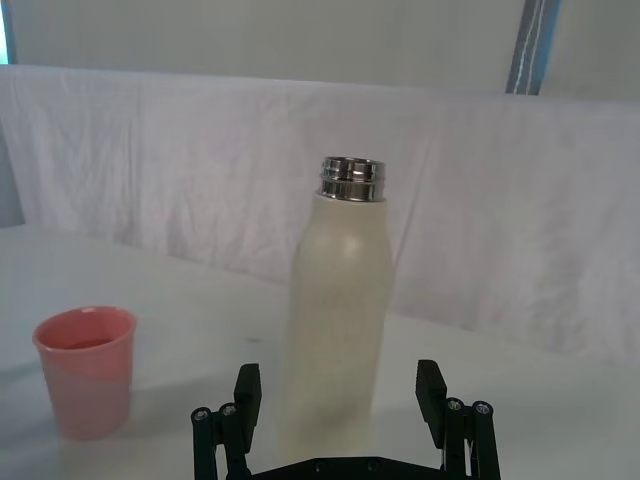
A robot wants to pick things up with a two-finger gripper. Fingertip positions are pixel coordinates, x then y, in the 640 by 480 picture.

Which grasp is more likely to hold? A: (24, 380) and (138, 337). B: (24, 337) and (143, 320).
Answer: A

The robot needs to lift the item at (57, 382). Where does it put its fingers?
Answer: [[17, 374], [152, 348]]

